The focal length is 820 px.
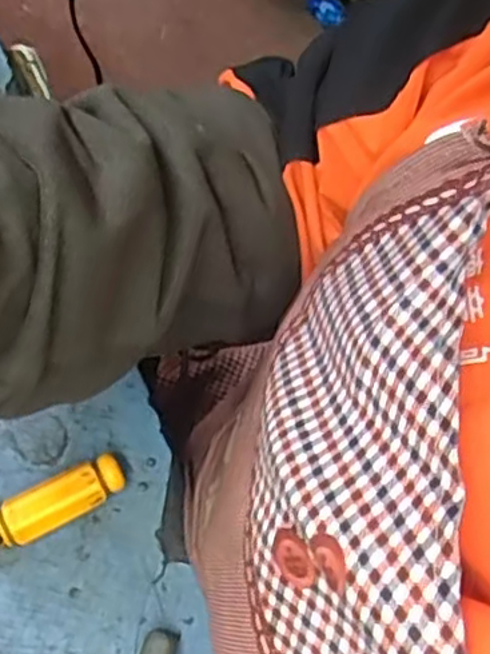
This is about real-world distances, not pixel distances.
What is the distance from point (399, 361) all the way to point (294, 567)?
7.0cm

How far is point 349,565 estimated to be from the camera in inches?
7.74

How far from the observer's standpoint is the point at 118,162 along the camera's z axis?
0.270 m

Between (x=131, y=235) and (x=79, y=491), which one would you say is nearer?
(x=131, y=235)

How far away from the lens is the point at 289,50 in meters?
1.749

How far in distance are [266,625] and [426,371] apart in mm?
100

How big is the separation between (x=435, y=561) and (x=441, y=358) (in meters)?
0.046

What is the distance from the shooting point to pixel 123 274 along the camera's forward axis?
0.887 feet

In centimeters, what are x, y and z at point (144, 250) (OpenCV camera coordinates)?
(-3.5, -2.7, 27.8)

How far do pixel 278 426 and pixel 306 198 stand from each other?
12.8cm

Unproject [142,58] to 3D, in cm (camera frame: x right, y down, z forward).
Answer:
(-21.0, -54.8, 163.7)

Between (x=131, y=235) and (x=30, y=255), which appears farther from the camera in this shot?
(x=131, y=235)

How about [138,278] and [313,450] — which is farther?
[138,278]

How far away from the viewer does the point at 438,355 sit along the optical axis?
19.6cm

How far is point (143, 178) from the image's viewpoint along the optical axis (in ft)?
0.888

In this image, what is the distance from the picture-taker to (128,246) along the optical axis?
0.267 m

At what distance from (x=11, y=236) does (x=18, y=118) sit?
0.152 feet

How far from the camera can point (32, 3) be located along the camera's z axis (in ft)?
5.346

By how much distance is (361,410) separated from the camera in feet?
0.728

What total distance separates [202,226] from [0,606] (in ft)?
0.659

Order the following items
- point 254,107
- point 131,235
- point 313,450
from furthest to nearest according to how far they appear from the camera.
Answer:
point 254,107 > point 131,235 > point 313,450

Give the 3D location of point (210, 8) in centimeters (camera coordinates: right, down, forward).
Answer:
(-7.3, -66.3, 167.8)

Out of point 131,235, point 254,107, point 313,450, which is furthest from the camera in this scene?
point 254,107
